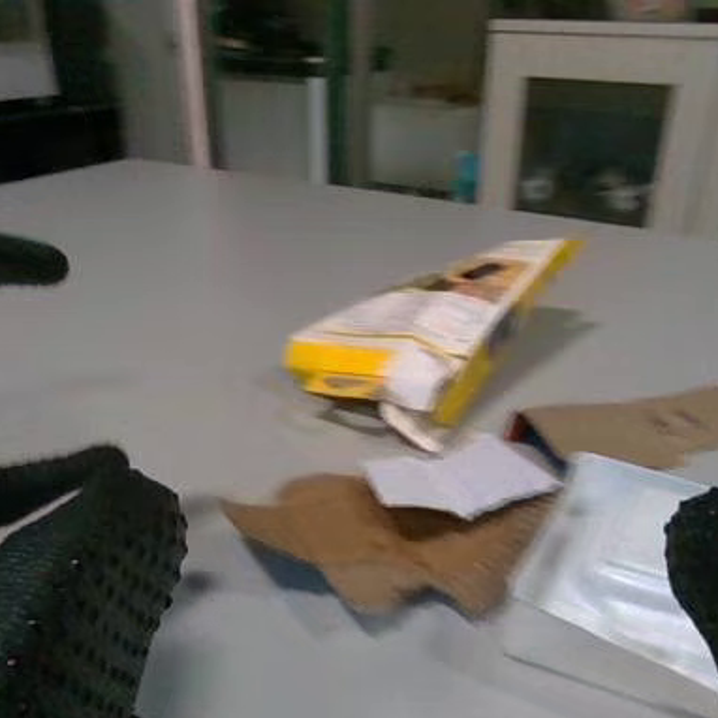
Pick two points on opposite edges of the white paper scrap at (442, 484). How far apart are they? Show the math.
Real span ≈ 7.0 cm
Edges: (378, 500), (539, 462)
Span in the image = √((539 - 378)² + (500 - 462)²) = 165 px
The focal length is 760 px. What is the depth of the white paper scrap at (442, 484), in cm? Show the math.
Distance = focal length · real span / span in the image = 760 · 7.0 / 165 = 32.2 cm
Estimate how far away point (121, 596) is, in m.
0.079
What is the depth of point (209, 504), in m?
0.339
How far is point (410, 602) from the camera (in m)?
0.284
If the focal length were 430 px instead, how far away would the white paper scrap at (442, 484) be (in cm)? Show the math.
Distance = focal length · real span / span in the image = 430 · 7.0 / 165 = 18.2 cm
